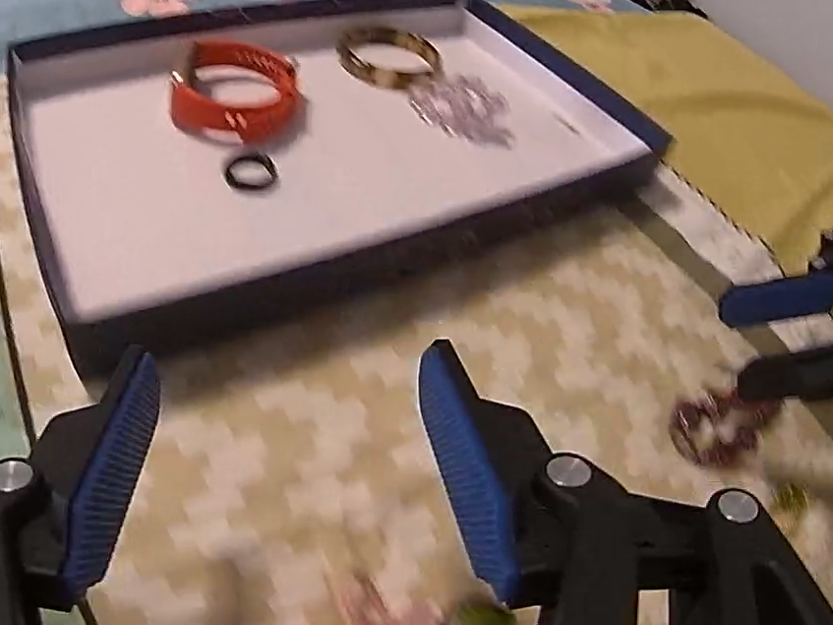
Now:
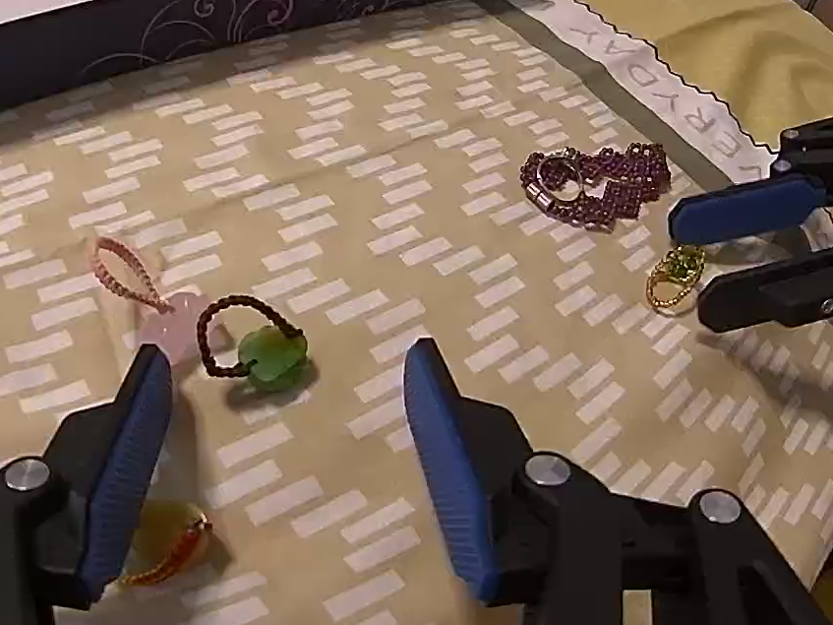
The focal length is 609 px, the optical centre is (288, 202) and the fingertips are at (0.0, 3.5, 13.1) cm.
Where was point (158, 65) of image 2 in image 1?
[343, 301]
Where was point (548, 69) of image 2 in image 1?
[687, 293]
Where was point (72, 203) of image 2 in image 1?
[287, 477]
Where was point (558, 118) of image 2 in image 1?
[697, 353]
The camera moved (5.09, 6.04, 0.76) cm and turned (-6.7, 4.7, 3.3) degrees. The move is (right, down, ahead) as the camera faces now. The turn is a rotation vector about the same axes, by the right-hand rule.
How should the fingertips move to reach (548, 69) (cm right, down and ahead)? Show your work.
Same point in image 1: (687, 293)
Lens distortion: too large to triangulate
Estimated depth: about 24.3 cm
Right of the camera: about 11.3 cm
Down from the camera: about -5.8 cm
Offset = (right, down, depth) - fingertips = (11.3, -5.8, 24.3) - (0.0, 3.5, 13.1) = (11.3, -9.3, 11.2) cm
Between the fingers? no
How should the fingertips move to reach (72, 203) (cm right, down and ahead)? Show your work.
Same point in image 1: (287, 477)
Lens distortion: too large to triangulate
Estimated depth: about 16.4 cm
Right of the camera: about -6.1 cm
Down from the camera: about 0.0 cm
Offset = (right, down, depth) - fingertips = (-6.1, 0.0, 16.4) - (0.0, 3.5, 13.1) = (-6.1, -3.5, 3.3) cm
Between the fingers? no
